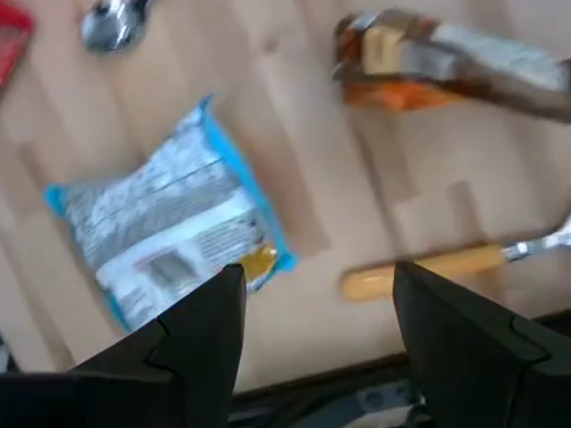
Is the snack bar seen at column 465, row 62 nearer the camera than the silver-blue packet seen at column 170, row 237 is? Answer yes or no.
Answer: yes
Calculate the distance from the silver-blue packet seen at column 170, row 237 to the snack bar seen at column 465, row 62.
Answer: approximately 16.9cm
So how far away from us is point column 288, row 255 in this picture?
Answer: approximately 24.2cm
Does point column 25, row 337 fall at a range of less than 50cm from the camera? Answer yes or no.
Answer: yes
I'd like the distance from the camera to point column 289, row 403.
Answer: approximately 27.3cm
